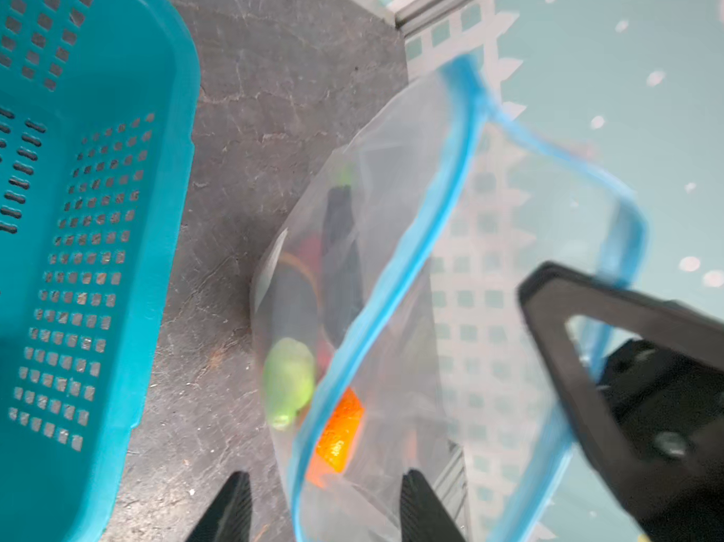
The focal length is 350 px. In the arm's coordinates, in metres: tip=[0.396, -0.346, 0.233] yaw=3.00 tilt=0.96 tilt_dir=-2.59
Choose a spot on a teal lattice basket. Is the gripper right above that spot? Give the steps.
Teal lattice basket: pixel (2, 106)
Spot straight below the gripper: (143, 418)
Offset right in the picture ≈ -0.050 m
Offset up in the picture ≈ 0.164 m
Picture right, in the arm's axes = (cos(yaw), sin(yaw)) = (cos(3.00), sin(3.00)) = (-0.990, 0.141)
Picture up, in the arm's axes = (-sin(yaw), cos(yaw)) = (-0.141, -0.990)
Move = offset right × picture right + offset up × picture up = -0.050 × (-0.990, 0.141) + 0.164 × (-0.141, -0.990) = (0.026, -0.169) m
Target = tip + move = (0.396, -0.346) + (0.026, -0.169) = (0.422, -0.515) m
Distance to move = √(0.026² + (-0.169)²) = 0.171 m
Lined up (within 0.02 m)? 0.171 ≥ 0.02, so no
